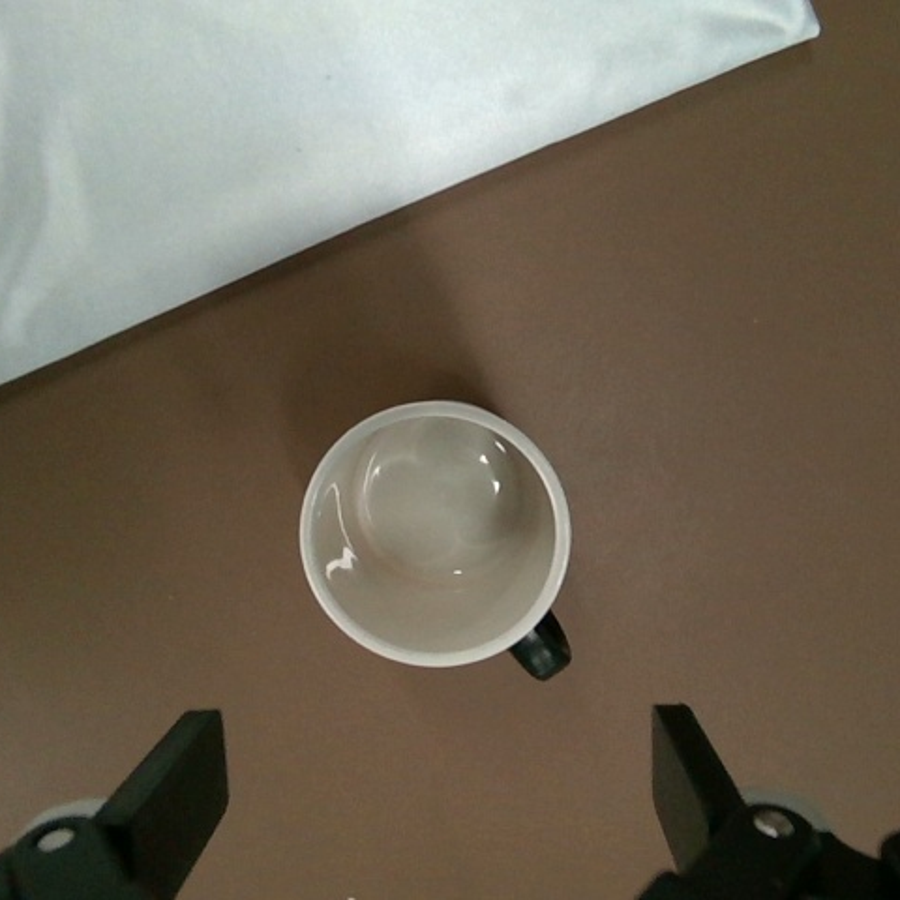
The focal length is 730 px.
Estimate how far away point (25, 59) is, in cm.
30.9
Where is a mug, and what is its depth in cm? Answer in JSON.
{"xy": [435, 533], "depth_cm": 33.8}
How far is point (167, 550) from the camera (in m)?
0.337
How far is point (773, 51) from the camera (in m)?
0.315
